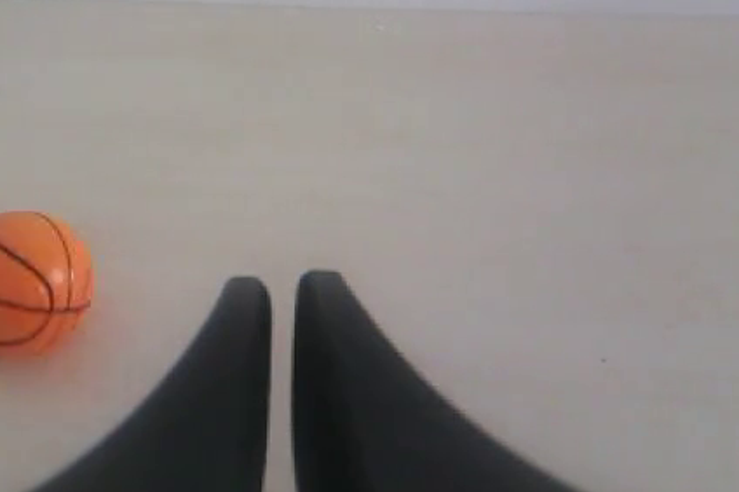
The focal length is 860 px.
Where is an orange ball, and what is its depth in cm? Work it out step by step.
Position in the image: (20, 280)
Endpoints: (18, 211), (18, 353)
Apparent size = 353 − 211 = 142 px
Physical size ≈ 5.9 cm
Depth = focal length × physical size ÷ apparent size = 860 × 5.9 ÷ 142 = 35.7 cm
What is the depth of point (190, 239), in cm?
44.3
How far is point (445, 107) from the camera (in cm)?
56.0
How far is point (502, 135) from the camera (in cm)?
53.2
